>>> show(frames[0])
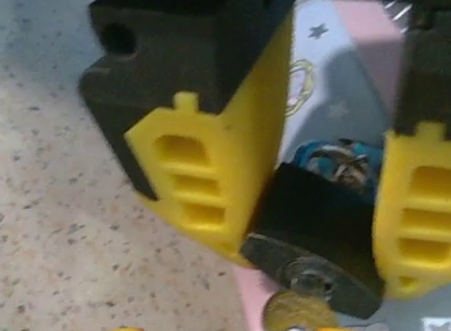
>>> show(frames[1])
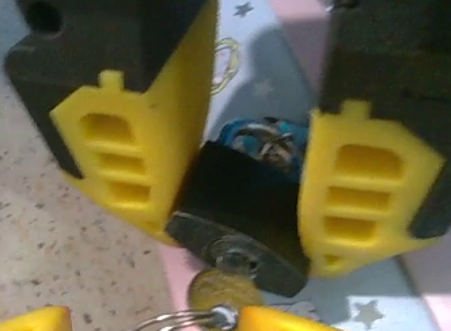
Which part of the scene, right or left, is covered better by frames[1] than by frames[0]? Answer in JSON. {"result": "right"}
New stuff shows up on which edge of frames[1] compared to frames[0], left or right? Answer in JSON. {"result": "right"}
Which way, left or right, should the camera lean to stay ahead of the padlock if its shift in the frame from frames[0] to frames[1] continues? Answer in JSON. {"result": "left"}
